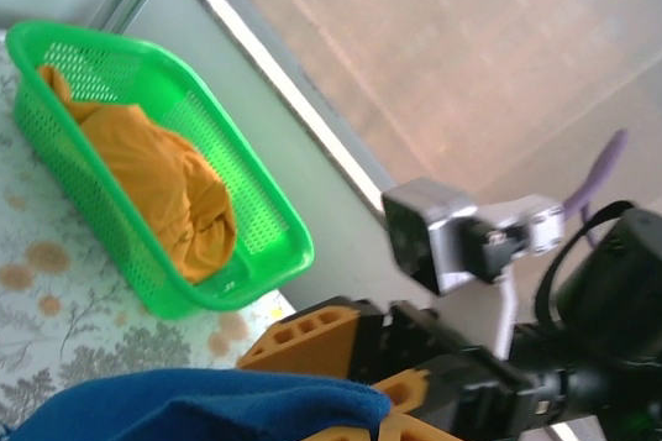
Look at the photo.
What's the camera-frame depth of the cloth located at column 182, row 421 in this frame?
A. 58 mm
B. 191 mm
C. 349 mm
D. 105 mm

D

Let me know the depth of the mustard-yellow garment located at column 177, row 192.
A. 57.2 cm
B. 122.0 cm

A

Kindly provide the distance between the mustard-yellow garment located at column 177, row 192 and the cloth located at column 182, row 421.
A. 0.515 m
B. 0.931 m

A

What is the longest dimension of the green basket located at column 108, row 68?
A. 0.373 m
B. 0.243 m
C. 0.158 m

A

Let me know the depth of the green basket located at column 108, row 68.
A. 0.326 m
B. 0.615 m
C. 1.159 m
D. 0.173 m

B

